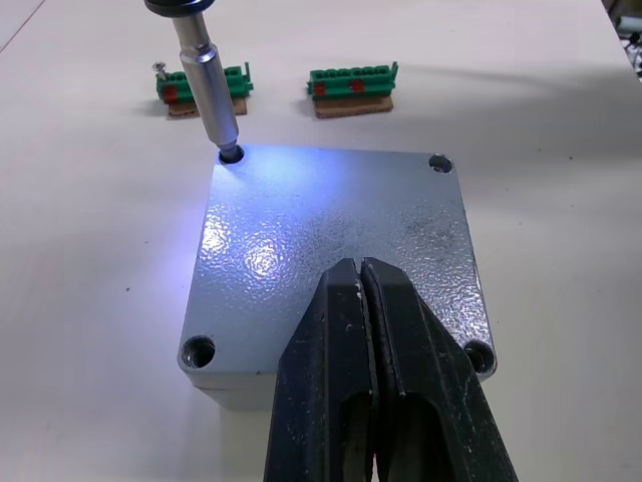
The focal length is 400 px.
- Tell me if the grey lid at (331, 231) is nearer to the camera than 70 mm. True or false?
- False
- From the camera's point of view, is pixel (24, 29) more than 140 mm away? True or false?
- True
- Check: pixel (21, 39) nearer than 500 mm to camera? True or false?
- True
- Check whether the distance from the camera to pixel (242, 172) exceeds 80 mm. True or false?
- True
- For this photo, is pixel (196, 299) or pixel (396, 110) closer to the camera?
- Pixel (196, 299)
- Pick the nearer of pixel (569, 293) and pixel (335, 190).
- Pixel (335, 190)
